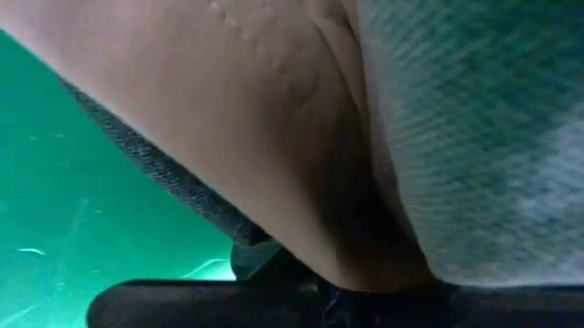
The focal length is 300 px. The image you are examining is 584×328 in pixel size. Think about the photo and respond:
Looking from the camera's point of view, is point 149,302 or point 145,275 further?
point 145,275

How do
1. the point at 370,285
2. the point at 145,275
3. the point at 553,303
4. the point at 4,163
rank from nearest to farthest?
the point at 553,303, the point at 370,285, the point at 4,163, the point at 145,275

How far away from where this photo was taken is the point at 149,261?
0.502 ft

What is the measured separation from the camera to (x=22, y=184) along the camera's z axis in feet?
0.356

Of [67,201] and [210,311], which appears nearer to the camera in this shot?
[210,311]

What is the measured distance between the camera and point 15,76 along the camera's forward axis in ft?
0.347

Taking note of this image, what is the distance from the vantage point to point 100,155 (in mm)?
131

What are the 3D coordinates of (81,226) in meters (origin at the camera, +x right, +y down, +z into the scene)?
(-0.092, 0.026, 0.126)

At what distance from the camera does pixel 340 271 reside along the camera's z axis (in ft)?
0.222

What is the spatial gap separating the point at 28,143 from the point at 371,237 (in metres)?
0.127

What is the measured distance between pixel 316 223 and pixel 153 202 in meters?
0.113

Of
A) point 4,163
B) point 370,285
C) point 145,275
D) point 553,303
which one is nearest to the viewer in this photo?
point 553,303

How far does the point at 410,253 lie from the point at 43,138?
0.136m

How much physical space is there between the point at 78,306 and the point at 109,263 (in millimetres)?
20

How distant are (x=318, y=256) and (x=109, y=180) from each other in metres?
0.115

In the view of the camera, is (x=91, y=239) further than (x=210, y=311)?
Yes

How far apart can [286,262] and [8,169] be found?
0.111m

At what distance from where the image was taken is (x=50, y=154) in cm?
11.6

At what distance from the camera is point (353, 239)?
0.243 feet

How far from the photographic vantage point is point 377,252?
67 mm

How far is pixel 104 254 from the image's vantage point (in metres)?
0.134

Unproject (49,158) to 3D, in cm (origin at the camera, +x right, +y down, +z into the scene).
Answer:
(-9.7, -0.4, 11.5)

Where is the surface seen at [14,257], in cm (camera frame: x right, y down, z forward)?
(-10.3, 3.3, 10.7)
